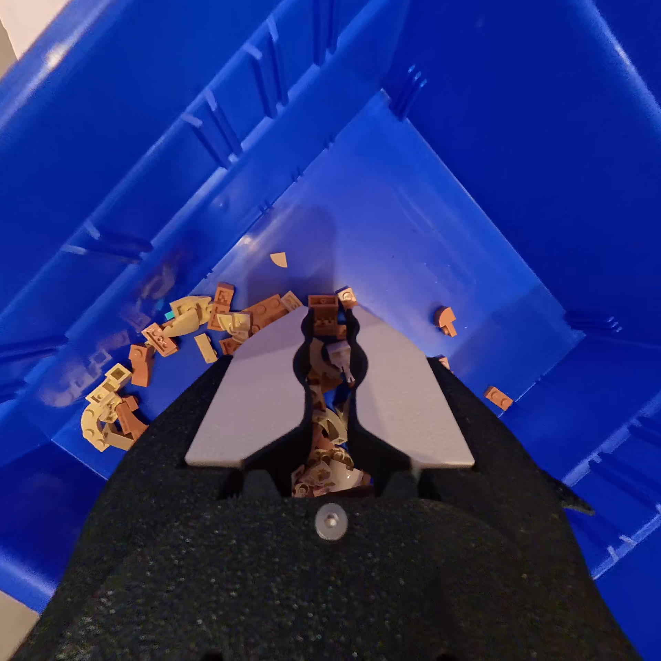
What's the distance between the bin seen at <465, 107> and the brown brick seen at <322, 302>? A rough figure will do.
10 cm.
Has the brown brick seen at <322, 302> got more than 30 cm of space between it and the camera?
No.
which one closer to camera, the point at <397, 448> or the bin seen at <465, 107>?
The point at <397, 448>.
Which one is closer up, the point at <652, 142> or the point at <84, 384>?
The point at <652, 142>.
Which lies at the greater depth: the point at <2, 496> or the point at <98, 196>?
The point at <2, 496>.
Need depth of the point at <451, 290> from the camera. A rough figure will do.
16 cm.
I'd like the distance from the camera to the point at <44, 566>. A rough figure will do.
12 cm.
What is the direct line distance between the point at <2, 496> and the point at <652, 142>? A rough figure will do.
28 cm.
